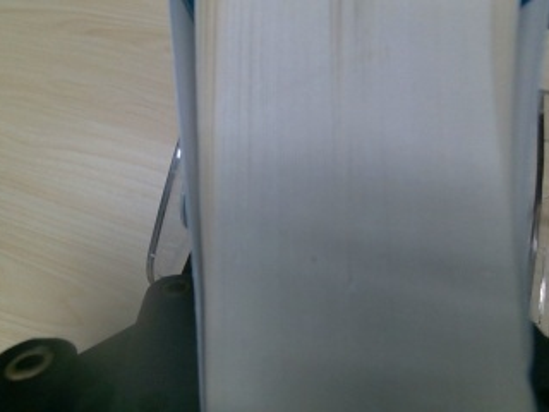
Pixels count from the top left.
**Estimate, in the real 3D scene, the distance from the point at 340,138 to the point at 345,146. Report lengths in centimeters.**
about 0.2 centimeters

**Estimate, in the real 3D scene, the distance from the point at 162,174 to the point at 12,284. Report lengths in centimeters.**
about 14.6 centimeters

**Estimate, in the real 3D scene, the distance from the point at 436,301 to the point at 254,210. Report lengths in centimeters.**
about 3.5 centimeters

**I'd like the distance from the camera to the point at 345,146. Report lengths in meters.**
about 0.067 meters

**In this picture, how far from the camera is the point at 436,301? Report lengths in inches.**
about 2.5 inches

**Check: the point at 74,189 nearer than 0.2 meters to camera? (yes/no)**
no

